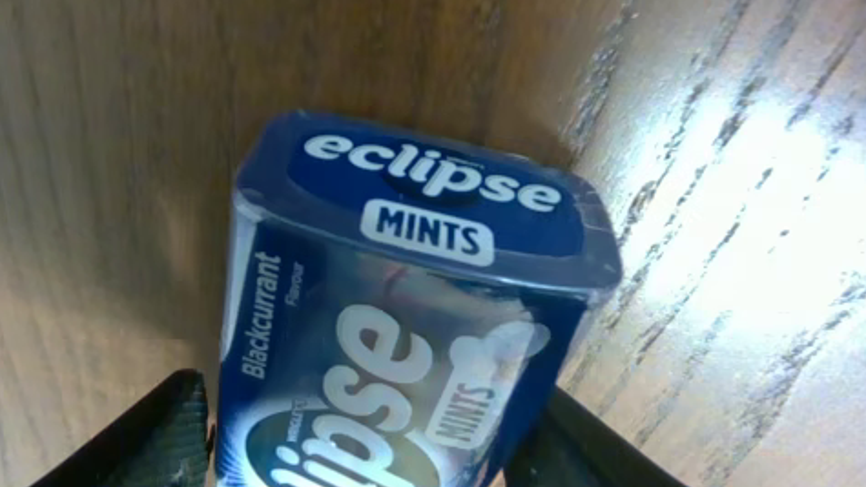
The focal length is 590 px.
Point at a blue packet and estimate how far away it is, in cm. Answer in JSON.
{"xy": [423, 267], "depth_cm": 5.5}
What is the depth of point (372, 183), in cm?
6.1
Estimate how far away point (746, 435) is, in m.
0.091
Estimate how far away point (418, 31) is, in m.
0.066
